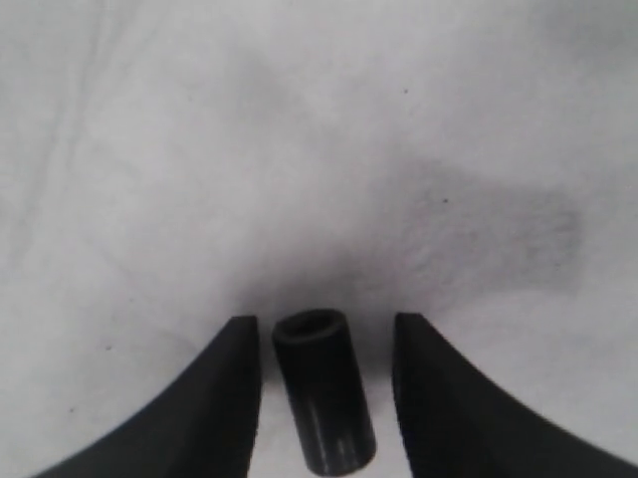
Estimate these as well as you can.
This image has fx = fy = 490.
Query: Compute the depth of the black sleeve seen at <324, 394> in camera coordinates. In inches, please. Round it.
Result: 4 in.
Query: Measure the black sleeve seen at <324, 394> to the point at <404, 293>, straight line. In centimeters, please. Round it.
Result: Close to 3 cm.
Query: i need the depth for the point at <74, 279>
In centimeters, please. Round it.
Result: Roughly 12 cm.
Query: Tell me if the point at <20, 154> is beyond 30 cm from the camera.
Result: nope
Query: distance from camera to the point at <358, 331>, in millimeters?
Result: It's 125 mm away.
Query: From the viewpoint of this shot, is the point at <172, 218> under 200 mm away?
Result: yep
